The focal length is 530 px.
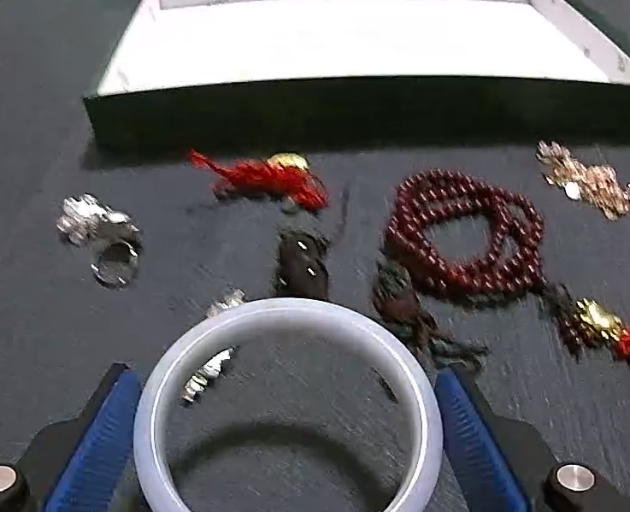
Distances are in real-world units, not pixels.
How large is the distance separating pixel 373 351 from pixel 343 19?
0.31 meters

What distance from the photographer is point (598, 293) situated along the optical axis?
0.19 m

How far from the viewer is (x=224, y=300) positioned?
0.632ft

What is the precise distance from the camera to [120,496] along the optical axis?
0.14 meters

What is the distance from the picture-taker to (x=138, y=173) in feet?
0.80

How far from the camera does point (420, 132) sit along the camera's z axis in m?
0.26

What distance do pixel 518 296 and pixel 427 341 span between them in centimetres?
4.7

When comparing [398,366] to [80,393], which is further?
[80,393]

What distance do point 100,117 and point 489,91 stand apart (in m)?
0.19

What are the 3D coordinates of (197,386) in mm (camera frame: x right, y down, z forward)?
(-38, 43, 165)

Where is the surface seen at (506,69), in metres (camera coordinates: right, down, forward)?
(0.127, -0.121, 0.315)

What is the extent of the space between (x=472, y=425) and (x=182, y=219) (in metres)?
0.16

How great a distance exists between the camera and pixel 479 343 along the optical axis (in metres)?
0.18

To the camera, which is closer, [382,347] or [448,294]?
[382,347]

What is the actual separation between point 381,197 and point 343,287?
54mm

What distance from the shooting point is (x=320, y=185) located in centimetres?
23.1

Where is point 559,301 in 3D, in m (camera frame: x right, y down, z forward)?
(0.094, 0.018, 0.188)

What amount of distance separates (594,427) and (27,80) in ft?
1.26

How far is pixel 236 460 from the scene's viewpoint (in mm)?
151

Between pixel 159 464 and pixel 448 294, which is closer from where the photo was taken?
pixel 159 464

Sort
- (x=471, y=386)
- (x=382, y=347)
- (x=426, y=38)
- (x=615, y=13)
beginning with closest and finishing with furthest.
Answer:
(x=471, y=386) → (x=382, y=347) → (x=426, y=38) → (x=615, y=13)

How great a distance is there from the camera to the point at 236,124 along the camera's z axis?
0.812ft

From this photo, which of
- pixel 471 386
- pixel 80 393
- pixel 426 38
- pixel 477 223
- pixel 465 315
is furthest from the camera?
pixel 426 38
